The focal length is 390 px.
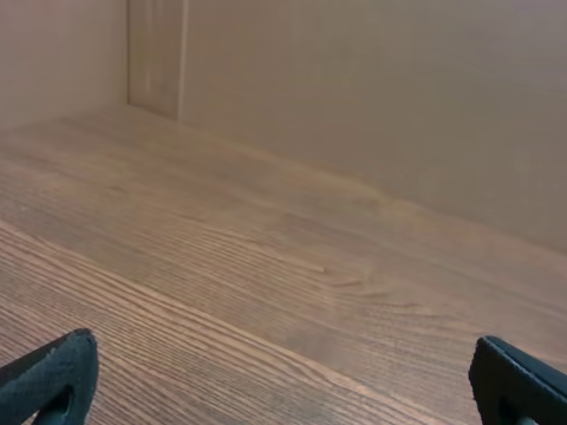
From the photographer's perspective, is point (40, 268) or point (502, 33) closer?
point (40, 268)

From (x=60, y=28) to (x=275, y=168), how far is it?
14.66 inches

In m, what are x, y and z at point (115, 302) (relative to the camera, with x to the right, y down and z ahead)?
(-0.137, 0.074, 0.313)

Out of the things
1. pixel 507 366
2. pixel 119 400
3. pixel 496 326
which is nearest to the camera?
pixel 507 366

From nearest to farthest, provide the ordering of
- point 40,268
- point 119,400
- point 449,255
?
point 119,400, point 40,268, point 449,255

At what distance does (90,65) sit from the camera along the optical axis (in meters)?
0.626

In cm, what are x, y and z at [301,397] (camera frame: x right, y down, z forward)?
(1.3, 13.3, 27.5)

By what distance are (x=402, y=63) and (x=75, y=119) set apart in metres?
0.506

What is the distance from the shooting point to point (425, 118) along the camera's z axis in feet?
1.840

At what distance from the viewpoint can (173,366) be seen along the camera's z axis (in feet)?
0.903

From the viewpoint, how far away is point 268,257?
0.408 m

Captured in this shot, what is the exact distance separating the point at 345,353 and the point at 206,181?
302 millimetres

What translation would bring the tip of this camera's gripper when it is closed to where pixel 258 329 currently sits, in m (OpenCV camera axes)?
(-0.022, 0.064, 0.225)

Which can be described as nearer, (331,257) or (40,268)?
(40,268)

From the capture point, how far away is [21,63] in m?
0.521

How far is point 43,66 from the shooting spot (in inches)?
21.70

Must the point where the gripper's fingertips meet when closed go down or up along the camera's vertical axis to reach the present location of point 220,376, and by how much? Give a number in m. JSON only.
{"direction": "down", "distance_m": 0.084}

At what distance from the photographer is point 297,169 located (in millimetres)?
618

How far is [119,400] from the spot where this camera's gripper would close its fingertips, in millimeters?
204

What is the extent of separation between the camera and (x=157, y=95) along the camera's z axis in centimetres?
69.9

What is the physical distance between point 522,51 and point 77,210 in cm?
57.4

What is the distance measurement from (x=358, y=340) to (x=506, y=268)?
27.2 centimetres

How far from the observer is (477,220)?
59.1 cm

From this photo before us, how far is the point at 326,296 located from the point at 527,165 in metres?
0.378

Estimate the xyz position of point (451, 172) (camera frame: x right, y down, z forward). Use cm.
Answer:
(25.5, -6.0, 57.7)

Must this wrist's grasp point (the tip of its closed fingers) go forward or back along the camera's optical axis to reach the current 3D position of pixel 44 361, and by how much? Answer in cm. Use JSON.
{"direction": "back", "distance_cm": 1.9}

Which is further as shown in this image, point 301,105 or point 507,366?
point 301,105
